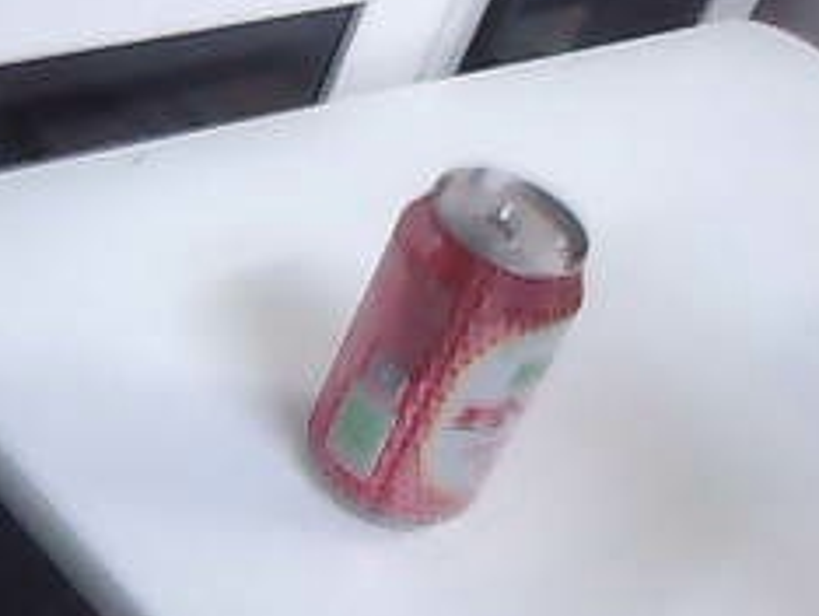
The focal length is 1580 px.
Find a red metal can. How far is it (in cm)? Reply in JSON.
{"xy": [449, 348], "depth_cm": 48.8}
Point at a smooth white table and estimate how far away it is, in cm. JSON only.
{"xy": [761, 547], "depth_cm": 59.7}
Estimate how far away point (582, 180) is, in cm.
78.5
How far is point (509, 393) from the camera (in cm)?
50.4
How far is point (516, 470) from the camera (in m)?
0.583
